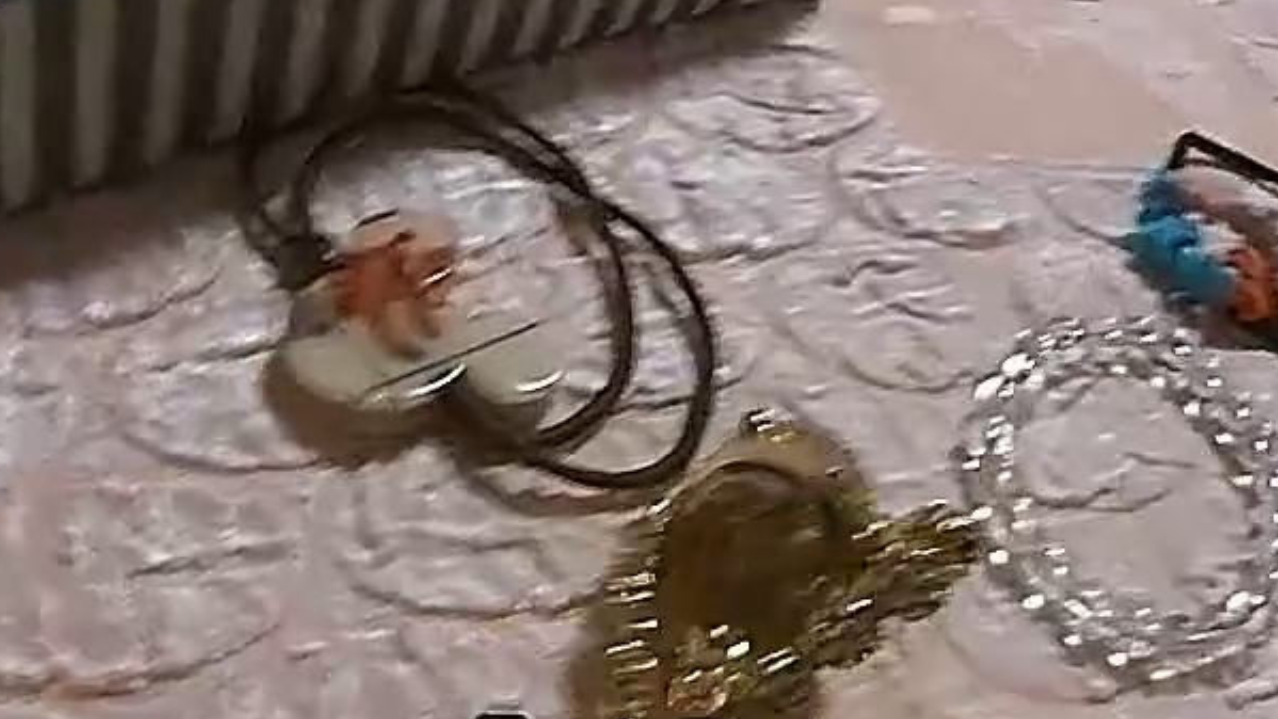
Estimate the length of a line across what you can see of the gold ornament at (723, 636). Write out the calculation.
Actual span ≈ 2.7 cm
Endpoints: (629, 544), (797, 709)
Span in pixels = sqrt((797 - 629)^2 + (709 - 544)^2) = 235 px
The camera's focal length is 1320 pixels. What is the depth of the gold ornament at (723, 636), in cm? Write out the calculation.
Distance = focal length * actual span / span in pixels = 1320 * 2.7 / 235 = 15.2 cm
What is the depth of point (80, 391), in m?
0.153
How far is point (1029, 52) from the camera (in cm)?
26.8
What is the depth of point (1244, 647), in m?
0.174
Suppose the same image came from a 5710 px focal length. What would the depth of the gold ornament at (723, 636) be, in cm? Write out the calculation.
Distance = focal length * actual span / span in pixels = 5710 * 2.7 / 235 = 65.6 cm
